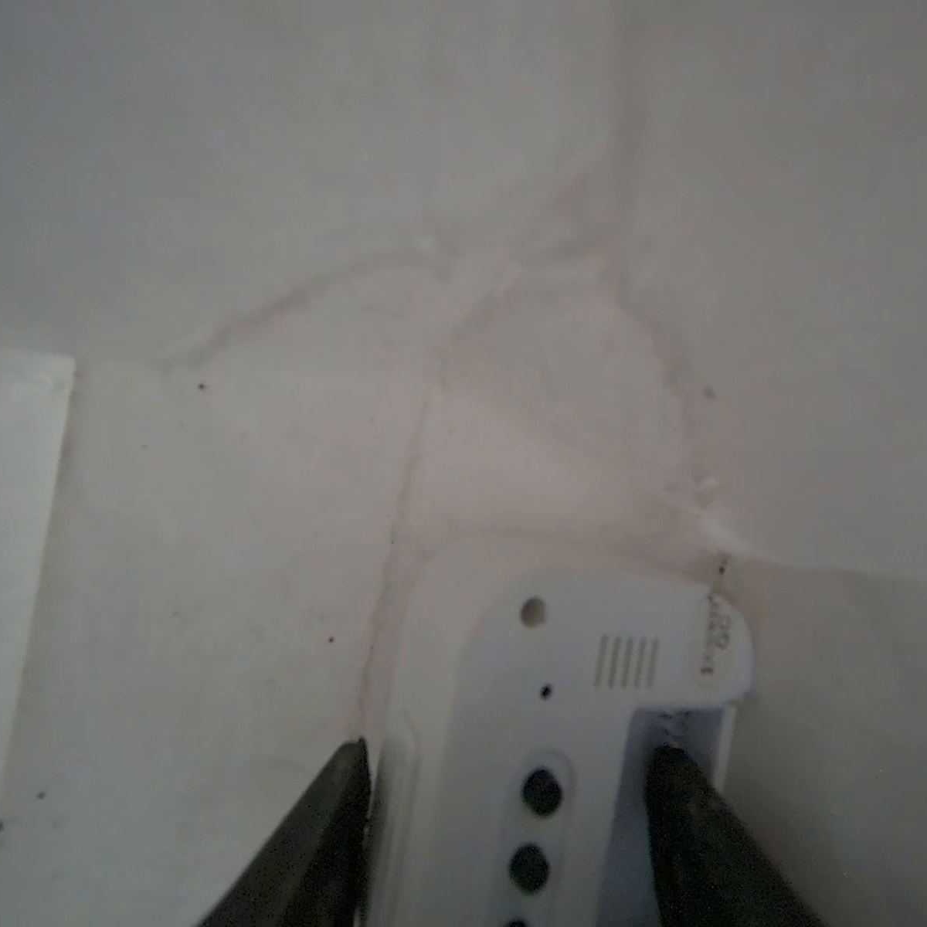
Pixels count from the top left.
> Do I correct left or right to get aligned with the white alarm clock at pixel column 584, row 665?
right
